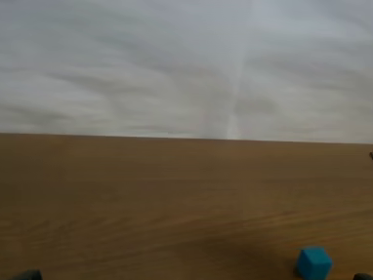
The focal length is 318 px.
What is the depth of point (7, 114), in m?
0.563
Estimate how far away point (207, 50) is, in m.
0.584
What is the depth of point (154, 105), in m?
0.616
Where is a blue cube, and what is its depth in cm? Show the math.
Pixel: (314, 263)
Edges: (295, 264), (332, 264)
Size in the image = 332 − 295 = 37 px
Actual size ≈ 3.9 cm
Distance from the camera = focal length × actual size ÷ size in the image = 318 × 3.9 ÷ 37 = 33.5 cm
